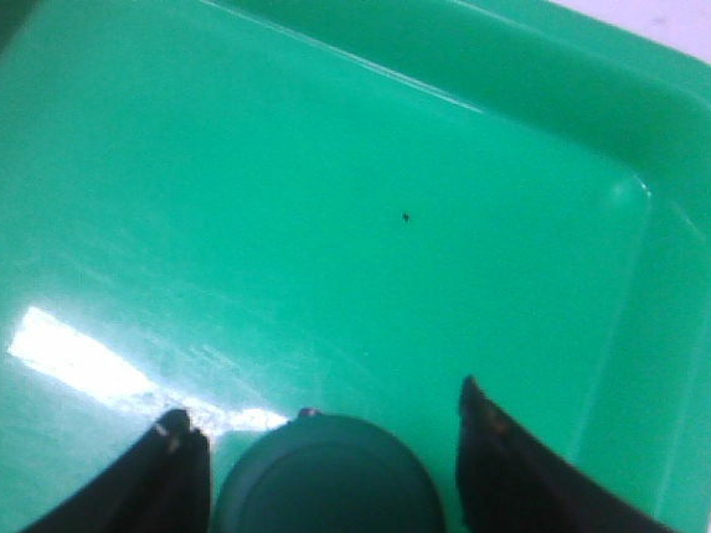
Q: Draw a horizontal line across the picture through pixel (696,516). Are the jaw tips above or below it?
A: Above.
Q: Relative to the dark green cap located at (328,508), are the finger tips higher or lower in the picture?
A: Higher.
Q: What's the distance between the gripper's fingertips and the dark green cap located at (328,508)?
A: 16 millimeters.
